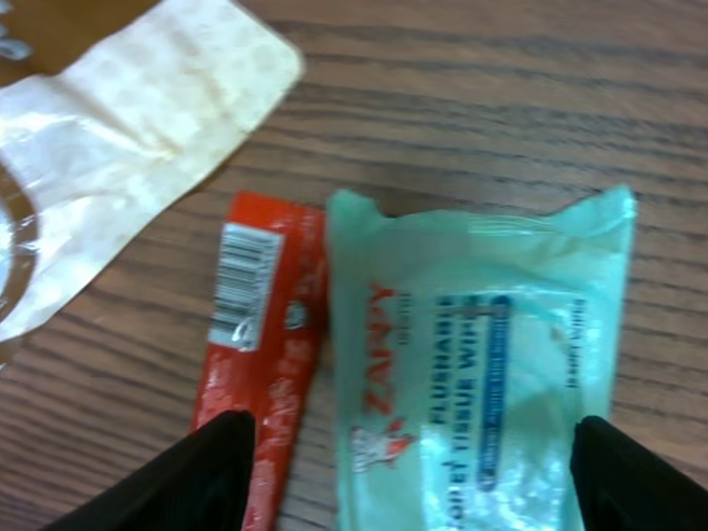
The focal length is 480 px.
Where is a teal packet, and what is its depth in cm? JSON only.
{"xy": [477, 295], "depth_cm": 10.9}
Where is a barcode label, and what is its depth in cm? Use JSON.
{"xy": [251, 245], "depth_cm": 13.0}
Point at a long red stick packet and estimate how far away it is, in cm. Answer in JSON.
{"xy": [267, 325], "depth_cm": 12.8}
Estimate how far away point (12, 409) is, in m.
0.14
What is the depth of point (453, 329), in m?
0.11
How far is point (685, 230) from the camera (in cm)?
13.7
